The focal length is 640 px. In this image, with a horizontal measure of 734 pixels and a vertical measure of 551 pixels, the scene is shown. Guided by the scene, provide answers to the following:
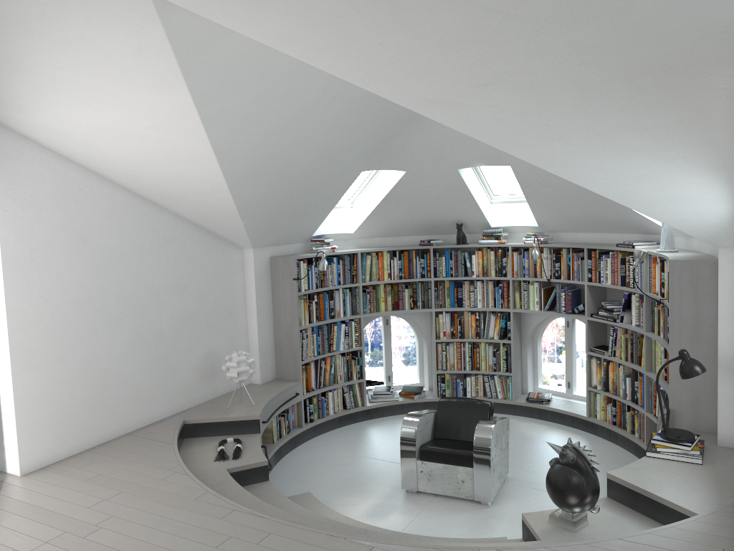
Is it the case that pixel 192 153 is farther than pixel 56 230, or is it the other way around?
pixel 56 230

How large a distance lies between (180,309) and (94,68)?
295 cm

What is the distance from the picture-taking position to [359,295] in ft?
24.7

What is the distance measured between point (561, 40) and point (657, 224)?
3.89 m

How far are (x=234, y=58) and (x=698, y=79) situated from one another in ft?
7.75

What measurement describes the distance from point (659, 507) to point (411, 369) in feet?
74.0

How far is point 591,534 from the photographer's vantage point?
3888mm

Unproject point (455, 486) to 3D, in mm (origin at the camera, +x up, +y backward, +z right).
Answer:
(-1983, -5490, 765)

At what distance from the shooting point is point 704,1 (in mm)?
2325

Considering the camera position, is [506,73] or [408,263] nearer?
[506,73]

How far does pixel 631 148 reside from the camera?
3.44 m

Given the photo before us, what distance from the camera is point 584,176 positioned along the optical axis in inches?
152

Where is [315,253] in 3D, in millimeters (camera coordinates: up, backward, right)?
(32, -7222, -583)

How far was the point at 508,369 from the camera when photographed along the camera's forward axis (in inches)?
300

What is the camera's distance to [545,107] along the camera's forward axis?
10.4ft

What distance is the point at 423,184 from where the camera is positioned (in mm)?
7006

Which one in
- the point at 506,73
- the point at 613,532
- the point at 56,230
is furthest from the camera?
the point at 56,230

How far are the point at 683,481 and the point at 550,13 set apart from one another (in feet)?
10.6

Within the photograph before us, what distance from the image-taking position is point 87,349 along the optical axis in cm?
517

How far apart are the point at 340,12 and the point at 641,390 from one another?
5016 millimetres

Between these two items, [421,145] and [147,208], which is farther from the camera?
[421,145]

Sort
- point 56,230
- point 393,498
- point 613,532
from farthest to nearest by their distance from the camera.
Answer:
1. point 393,498
2. point 56,230
3. point 613,532

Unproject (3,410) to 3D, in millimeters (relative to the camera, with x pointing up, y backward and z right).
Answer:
(-1144, -4713, -2693)
